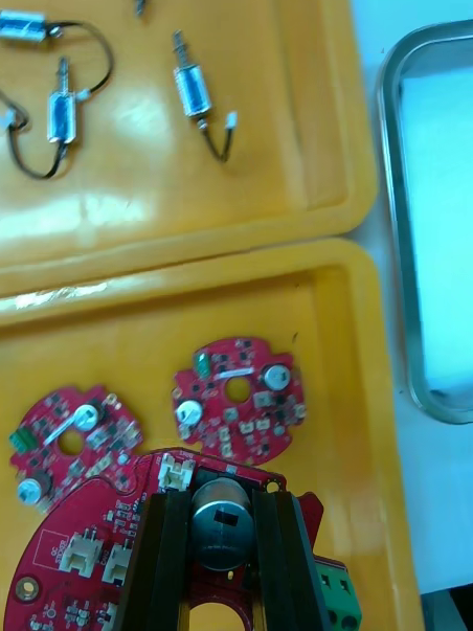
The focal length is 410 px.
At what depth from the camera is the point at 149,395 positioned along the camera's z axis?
290 mm

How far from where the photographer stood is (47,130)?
0.266 metres

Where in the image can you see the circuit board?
(72, 557)

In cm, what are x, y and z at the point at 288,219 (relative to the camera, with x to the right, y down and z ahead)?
(2.8, -5.2, 22.2)

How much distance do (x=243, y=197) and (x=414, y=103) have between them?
0.135 metres

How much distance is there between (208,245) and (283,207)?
89 mm

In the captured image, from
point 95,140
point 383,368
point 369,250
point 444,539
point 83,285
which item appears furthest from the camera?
point 444,539

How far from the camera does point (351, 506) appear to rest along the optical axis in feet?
0.994

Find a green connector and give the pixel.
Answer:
(337, 601)

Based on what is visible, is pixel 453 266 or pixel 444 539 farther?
pixel 444 539

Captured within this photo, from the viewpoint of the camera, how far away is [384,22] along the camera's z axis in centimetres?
27.9

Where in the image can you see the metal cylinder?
(220, 528)

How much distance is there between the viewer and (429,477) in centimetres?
32.0

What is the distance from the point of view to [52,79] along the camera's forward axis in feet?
0.862

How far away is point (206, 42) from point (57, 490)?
321 mm

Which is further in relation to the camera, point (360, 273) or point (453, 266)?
point (453, 266)

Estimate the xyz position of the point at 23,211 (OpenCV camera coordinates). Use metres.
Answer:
(-0.144, -0.070, 0.271)

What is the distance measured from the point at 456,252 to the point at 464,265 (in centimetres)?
1.1

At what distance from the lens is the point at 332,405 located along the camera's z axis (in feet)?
0.987

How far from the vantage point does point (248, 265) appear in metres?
0.223
